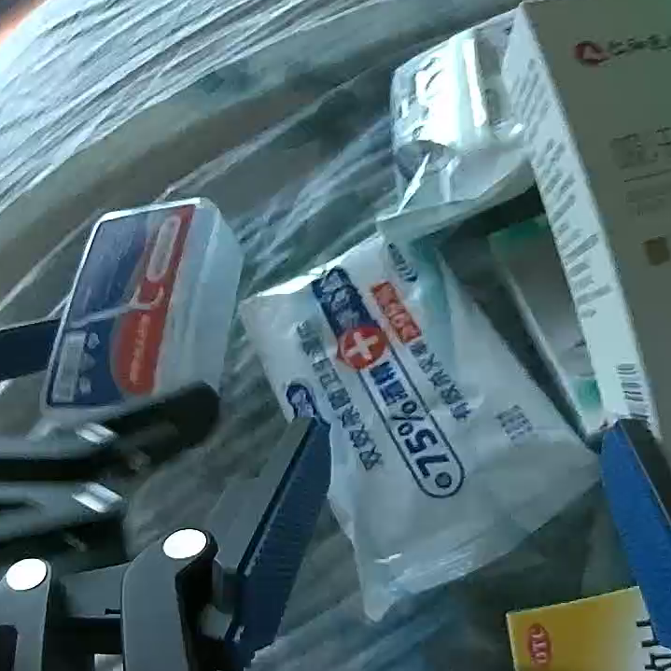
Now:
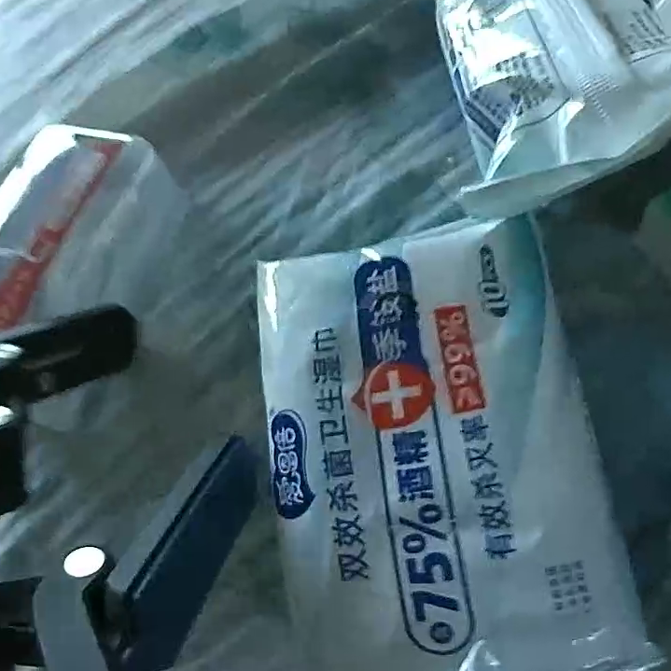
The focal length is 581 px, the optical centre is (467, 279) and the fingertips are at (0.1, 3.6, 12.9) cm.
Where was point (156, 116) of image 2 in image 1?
[179, 143]
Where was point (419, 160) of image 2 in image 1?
[362, 186]
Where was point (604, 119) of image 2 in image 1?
[472, 172]
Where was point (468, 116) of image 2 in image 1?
[396, 163]
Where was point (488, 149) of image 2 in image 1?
[404, 188]
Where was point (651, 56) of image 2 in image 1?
[510, 125]
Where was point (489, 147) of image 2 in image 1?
[405, 186]
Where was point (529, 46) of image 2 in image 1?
[437, 116]
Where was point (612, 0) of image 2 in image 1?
[504, 77]
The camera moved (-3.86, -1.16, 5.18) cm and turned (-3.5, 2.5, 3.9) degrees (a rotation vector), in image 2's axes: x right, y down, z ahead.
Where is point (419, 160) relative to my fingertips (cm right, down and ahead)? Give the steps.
Match in image 1: (362, 186)
Lens distortion: small
With the camera's turn undone = (362, 186) rotated by (3.5, -2.5, -3.9) degrees = (327, 157)
Shift in x = 327 - 419 = -92 px
Pixels from centre = 327 - 467 = -140 px
Depth = (focal length * move right - pixels from centre * move ahead) / shift = (581 * (-3.86) - (-140) * 5.18) / (-92) = (-2242.66 - (-725.2)) / (-92) = -1517.46 / (-92) = 16.5 cm
Right of the camera = (x - centre x) * depth / focal length = (419 - 467) * 16.5 / 581 = -1.4 cm
Down from the camera = (y - centre y) * depth / focal length = (160 - 279) * 16.5 / 581 = -3.4 cm
From the fingertips = (right, down, depth) - fingertips = (-1.4, -3.4, 16.5) - (0.1, 3.6, 12.9) = (-1.5, -7.0, 3.6) cm
Would the fingertips close on that exact spot? no
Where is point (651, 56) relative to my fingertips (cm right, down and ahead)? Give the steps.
Match in image 1: (510, 125)
Lens distortion: too large to triangulate
Estimated depth ≈ 11.2 cm
Right of the camera ≈ 3.9 cm
Down from the camera ≈ -4.7 cm
From the fingertips = (right, down, depth) - fingertips = (3.9, -4.7, 11.2) - (0.1, 3.6, 12.9) = (3.8, -8.3, -1.7) cm
Would the fingertips close on that exact spot? no
